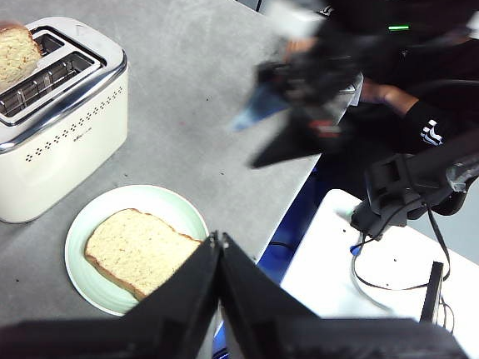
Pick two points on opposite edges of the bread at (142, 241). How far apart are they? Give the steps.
Real size ≈ 11.0 cm
Opposite edges: (115, 283), (159, 218)
Size in the image = sqrt((159 - 115)^2 + (283 - 218)^2) = 78 px
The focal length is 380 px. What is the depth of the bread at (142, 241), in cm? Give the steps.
Distance from the camera = focal length * real size / size in the image = 380 * 11.0 / 78 = 53.6 cm
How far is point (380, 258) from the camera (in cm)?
61.9
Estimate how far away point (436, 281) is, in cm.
46.0
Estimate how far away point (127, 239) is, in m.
0.54
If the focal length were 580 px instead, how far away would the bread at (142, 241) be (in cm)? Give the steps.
Distance from the camera = focal length * real size / size in the image = 580 * 11.0 / 78 = 81.8 cm
